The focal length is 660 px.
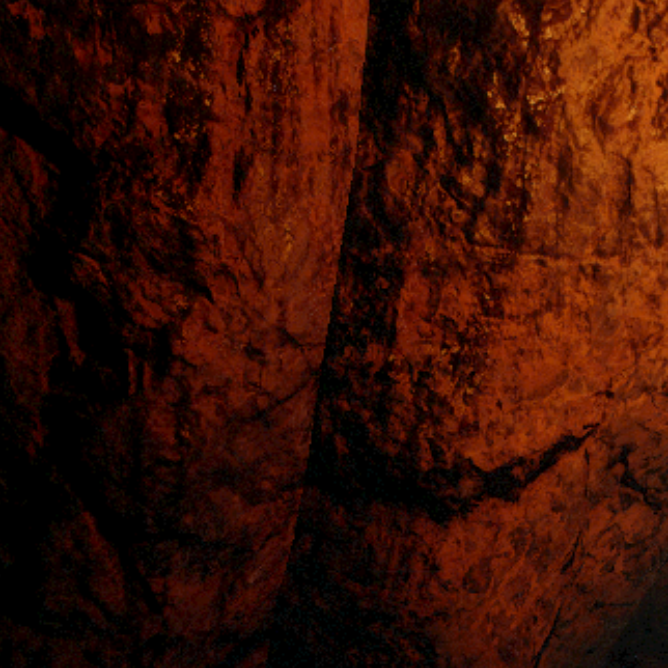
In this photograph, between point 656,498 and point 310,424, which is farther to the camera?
point 656,498

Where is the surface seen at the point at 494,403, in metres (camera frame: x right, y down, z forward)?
(0.60, 0.27, 2.41)

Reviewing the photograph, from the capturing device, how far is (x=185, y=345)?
188 centimetres

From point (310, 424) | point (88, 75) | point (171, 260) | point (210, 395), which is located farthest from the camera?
point (310, 424)

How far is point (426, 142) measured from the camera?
2251 millimetres

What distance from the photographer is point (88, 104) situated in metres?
1.69

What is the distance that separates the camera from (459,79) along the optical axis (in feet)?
7.43

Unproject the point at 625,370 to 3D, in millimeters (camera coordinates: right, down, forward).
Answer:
(1284, 167, 2843)

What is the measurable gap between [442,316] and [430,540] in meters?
0.85

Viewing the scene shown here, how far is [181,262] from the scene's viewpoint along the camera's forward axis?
1.83 m

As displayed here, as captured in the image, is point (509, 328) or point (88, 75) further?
point (509, 328)

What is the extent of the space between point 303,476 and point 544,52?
1.61 meters

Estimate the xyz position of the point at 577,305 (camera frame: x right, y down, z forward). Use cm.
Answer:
(95, -10, 257)

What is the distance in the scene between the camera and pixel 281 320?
2.09 meters

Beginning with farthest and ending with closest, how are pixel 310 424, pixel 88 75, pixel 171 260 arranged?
pixel 310 424
pixel 171 260
pixel 88 75

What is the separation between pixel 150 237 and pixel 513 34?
1.33 meters

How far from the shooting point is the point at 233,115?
1.84 m

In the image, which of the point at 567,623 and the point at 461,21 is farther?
the point at 567,623

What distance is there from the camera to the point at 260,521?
227cm

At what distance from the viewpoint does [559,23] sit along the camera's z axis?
229 centimetres

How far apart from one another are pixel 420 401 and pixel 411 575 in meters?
0.71

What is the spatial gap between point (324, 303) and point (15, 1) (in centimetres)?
107

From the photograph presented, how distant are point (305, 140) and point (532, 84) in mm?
806
